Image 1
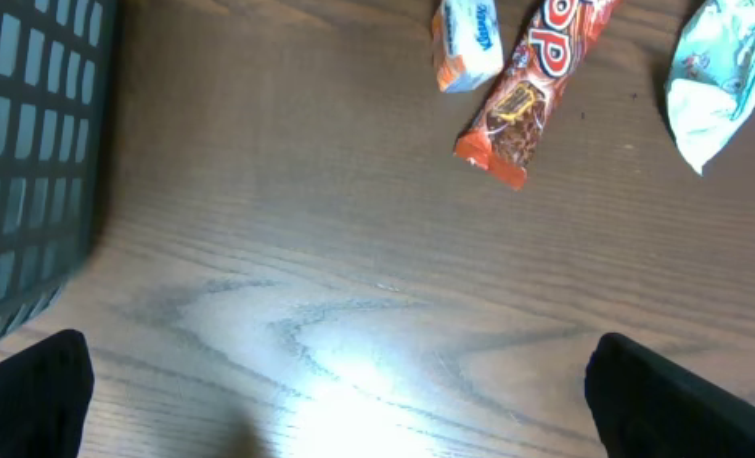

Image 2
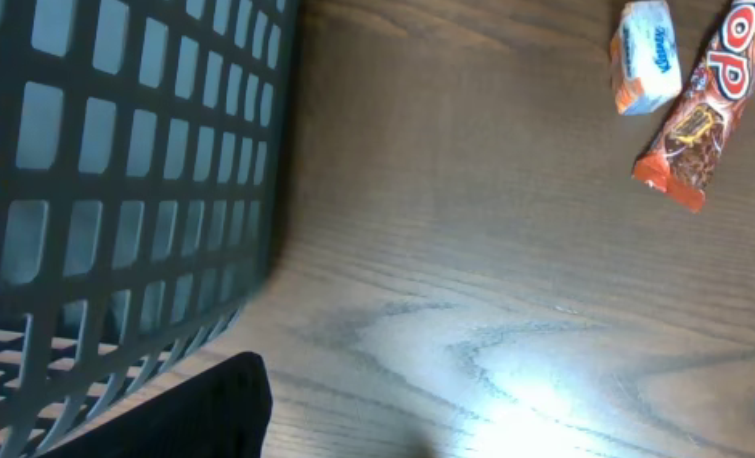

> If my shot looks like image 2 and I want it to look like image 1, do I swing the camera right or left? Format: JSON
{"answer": "right"}
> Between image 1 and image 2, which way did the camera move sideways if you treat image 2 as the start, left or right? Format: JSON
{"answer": "right"}
